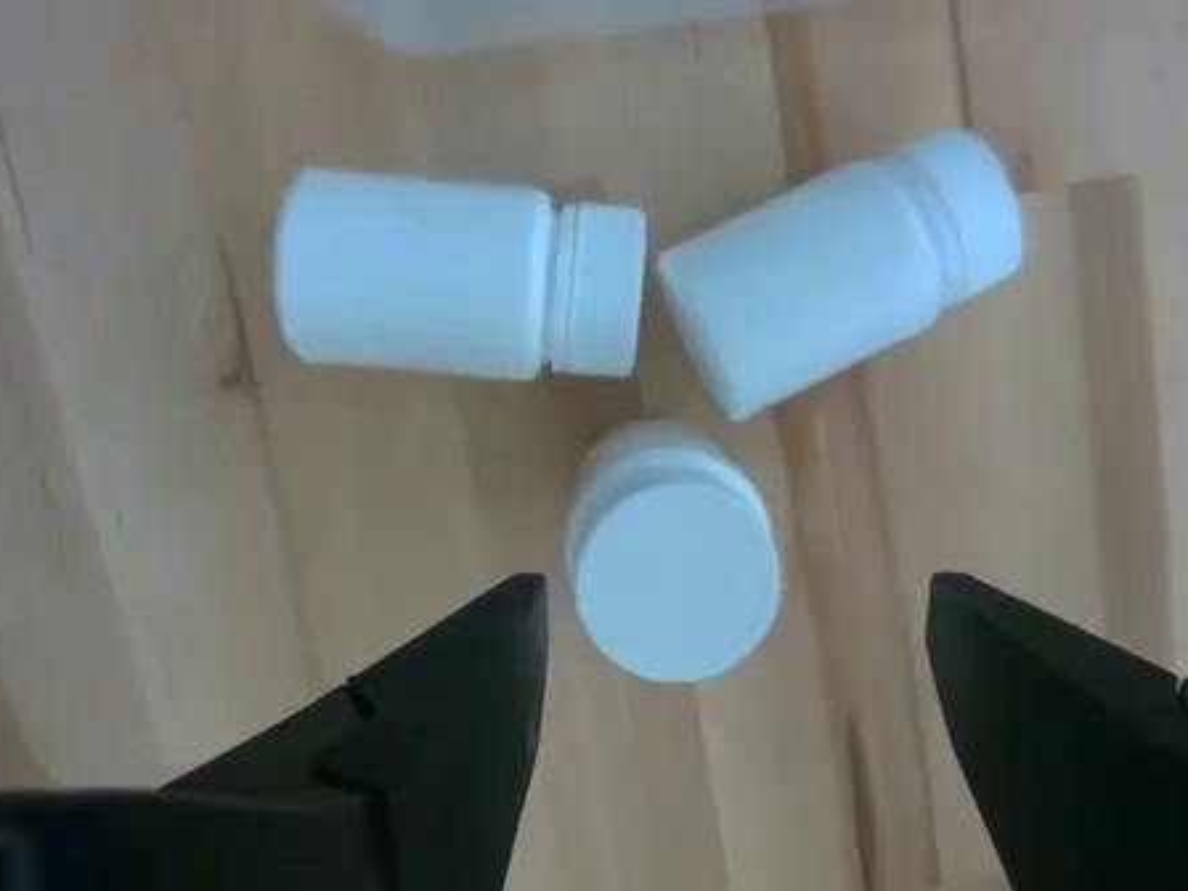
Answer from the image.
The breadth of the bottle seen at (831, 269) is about 37 mm.
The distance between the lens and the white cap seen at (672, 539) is 146 mm.
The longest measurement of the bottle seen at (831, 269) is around 73 mm.
